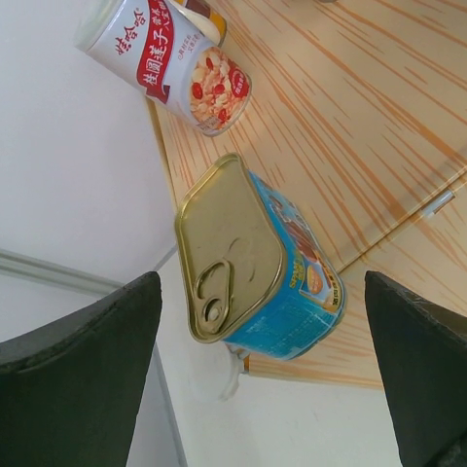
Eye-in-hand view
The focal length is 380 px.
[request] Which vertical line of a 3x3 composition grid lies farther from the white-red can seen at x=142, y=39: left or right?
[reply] right
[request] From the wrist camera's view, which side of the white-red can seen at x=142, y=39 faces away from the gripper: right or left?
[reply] left
